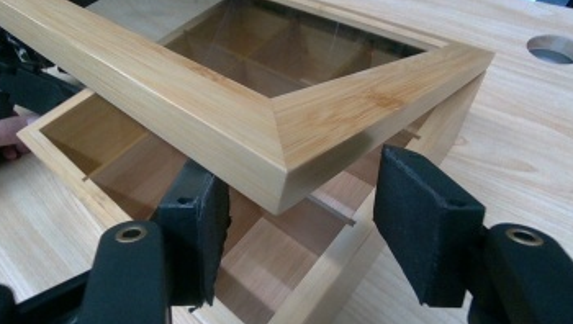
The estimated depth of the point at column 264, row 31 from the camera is 0.331 m.
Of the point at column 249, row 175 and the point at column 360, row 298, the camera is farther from the point at column 360, row 298.
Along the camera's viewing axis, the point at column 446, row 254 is 0.075 m out.
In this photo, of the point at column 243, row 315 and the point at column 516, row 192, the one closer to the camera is the point at column 243, row 315.
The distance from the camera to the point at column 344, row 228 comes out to 0.175 m.
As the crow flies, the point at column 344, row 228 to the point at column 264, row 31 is 0.225 m.
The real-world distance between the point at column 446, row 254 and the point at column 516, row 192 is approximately 0.234 m.
